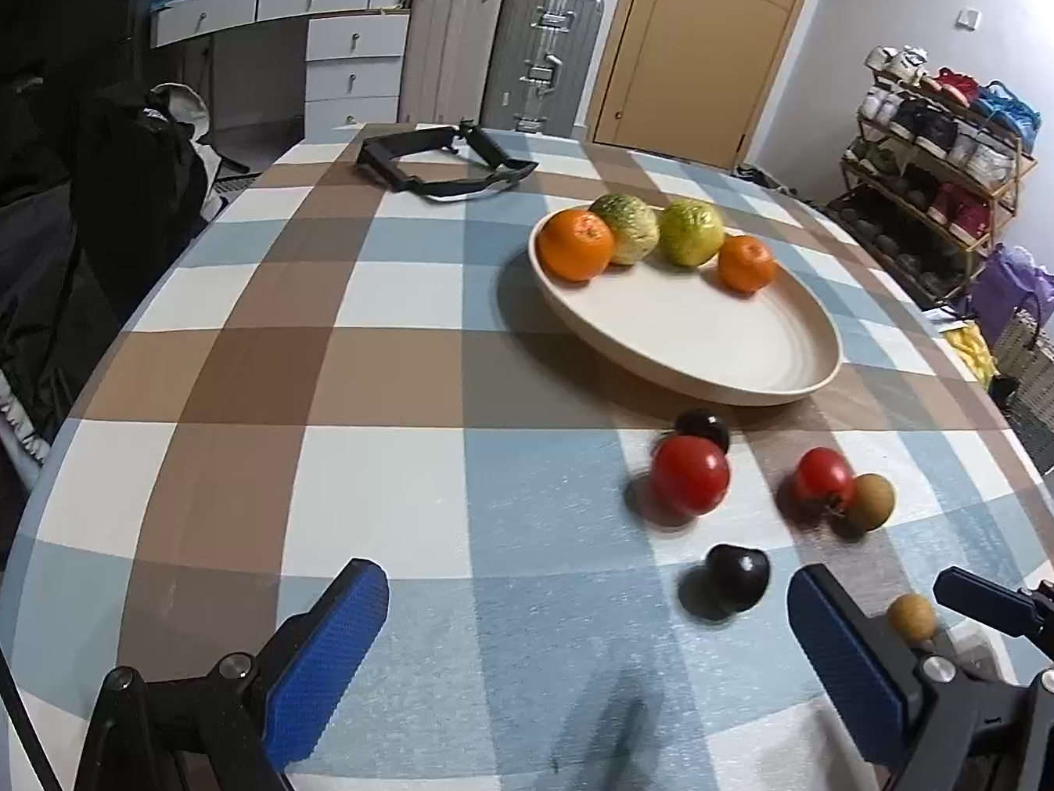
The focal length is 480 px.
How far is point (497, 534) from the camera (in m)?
0.162
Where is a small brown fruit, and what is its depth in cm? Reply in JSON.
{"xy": [872, 503], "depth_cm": 18.6}
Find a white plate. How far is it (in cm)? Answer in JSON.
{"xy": [667, 323], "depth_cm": 27.0}
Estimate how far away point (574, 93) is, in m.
1.447
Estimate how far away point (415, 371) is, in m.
0.203
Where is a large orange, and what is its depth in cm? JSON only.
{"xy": [576, 242], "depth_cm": 25.0}
